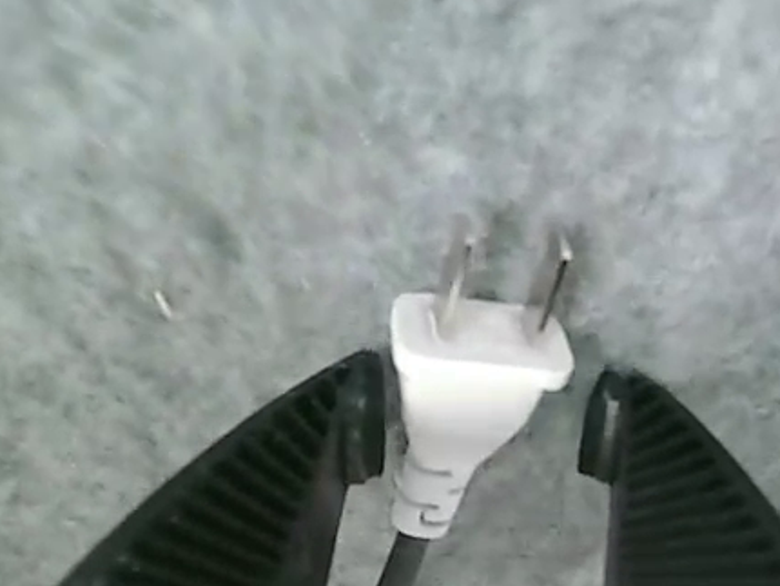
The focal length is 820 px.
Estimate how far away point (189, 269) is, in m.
0.119
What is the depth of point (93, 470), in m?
0.138
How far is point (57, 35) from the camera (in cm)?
10.5
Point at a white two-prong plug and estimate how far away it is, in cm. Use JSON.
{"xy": [476, 361], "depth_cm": 10.9}
